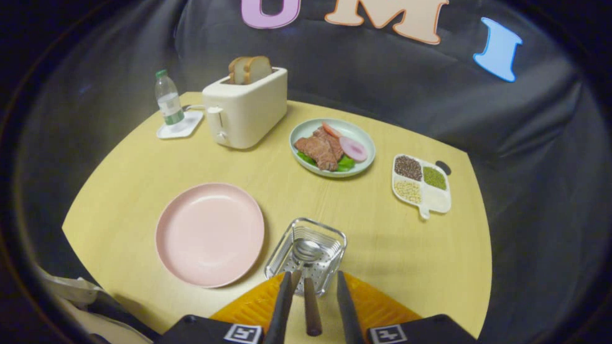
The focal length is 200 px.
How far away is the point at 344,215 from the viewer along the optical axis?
361 mm

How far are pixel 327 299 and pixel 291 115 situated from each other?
53.9cm

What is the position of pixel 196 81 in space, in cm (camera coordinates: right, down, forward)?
(-53.8, -52.8, 79.8)

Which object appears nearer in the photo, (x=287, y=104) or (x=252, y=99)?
(x=252, y=99)

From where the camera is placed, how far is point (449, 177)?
0.45m

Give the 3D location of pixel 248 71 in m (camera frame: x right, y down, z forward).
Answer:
(-0.132, -0.264, 0.393)

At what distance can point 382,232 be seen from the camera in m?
0.34

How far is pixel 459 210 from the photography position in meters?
0.37

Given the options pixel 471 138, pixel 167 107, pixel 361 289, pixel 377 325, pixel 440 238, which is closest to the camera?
pixel 377 325

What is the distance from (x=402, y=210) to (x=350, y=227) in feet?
0.40

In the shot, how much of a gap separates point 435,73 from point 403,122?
237mm

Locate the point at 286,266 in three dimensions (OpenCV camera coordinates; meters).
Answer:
(-0.031, 0.157, 0.269)

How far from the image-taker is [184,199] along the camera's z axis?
13.25 inches

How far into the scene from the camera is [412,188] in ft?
1.27

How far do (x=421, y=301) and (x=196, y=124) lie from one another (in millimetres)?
735

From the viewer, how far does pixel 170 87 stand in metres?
0.41

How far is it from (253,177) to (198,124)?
31.3cm

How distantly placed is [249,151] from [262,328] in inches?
17.41

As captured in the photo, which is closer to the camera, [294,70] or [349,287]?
[349,287]

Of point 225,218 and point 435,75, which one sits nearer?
point 225,218

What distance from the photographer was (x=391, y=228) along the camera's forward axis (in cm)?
34.1

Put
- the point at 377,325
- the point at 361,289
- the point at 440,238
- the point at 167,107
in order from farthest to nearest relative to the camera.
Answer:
1. the point at 167,107
2. the point at 440,238
3. the point at 361,289
4. the point at 377,325

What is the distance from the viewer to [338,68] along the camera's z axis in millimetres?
582
